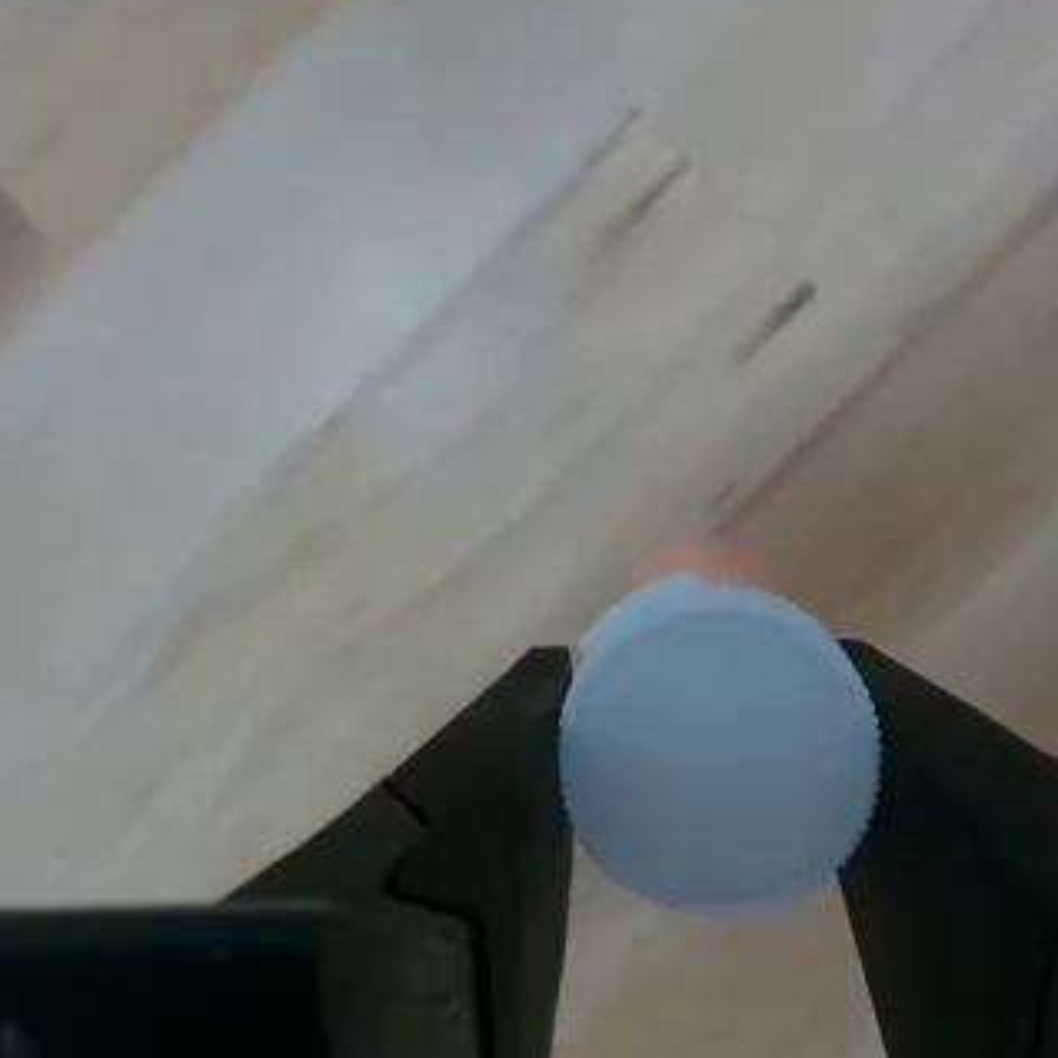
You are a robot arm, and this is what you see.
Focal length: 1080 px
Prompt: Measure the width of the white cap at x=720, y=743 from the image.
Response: ~2.5 cm

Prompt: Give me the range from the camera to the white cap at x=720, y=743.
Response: ~8.3 cm

